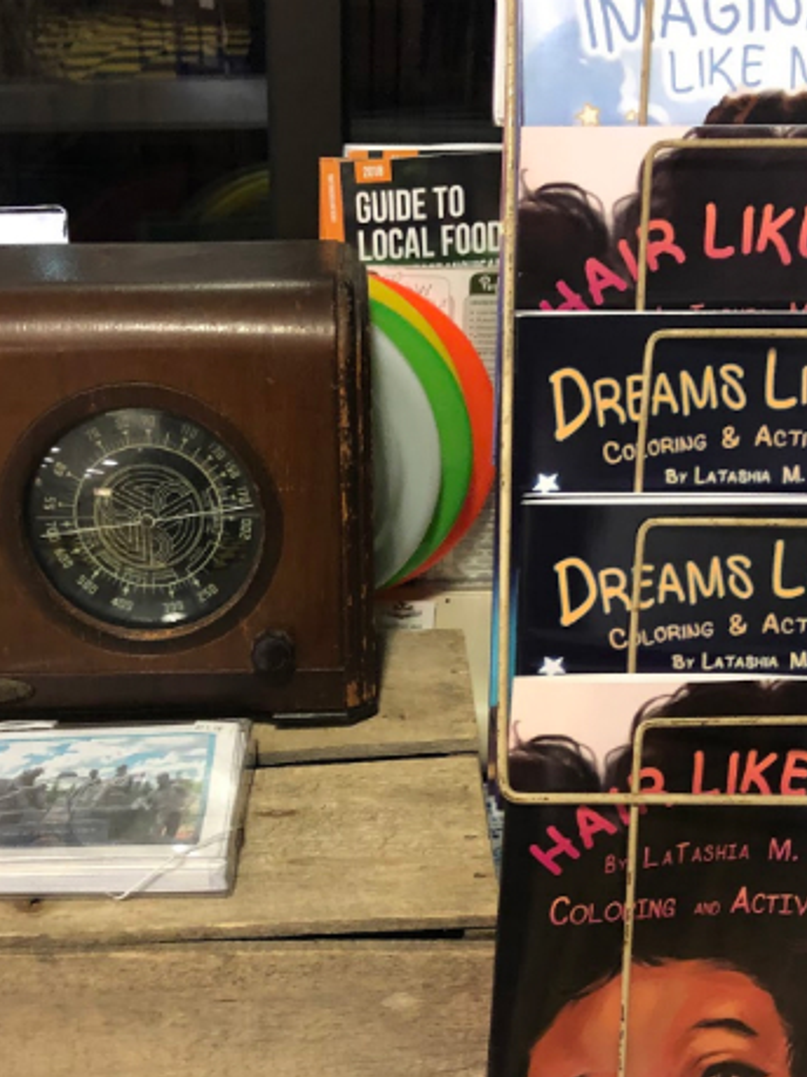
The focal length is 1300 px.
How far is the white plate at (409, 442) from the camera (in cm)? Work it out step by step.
Endpoints: (378, 328), (383, 588)
Actual size ≈ 18.0 cm
Size in pixels = sqrt((383 - 378)^2 + (588 - 328)^2) = 260 px
Distance = focal length * actual size / size in pixels = 1300 * 18.0 / 260 = 90.0 cm
